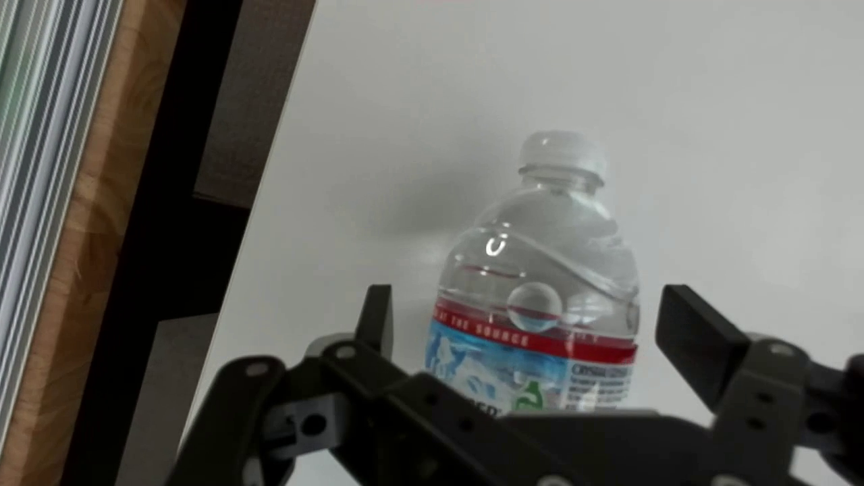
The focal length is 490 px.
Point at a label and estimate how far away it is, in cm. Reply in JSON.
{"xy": [499, 362], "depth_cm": 13.8}
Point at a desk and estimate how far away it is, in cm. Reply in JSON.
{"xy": [756, 169], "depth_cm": 18.2}
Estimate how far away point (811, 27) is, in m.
0.181
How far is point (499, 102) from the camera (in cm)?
19.9
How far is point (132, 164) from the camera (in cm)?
30.8
